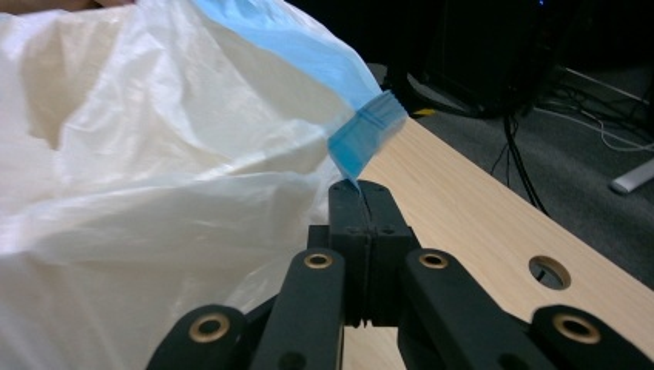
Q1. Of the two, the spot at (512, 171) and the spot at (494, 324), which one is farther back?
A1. The spot at (512, 171)

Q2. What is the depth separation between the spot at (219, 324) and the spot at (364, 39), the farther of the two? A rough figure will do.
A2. 1.7 m

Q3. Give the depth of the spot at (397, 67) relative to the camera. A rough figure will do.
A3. 1.7 m

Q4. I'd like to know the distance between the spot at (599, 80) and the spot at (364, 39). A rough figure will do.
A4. 1.4 m

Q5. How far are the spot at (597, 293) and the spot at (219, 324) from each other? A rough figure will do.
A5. 0.5 m

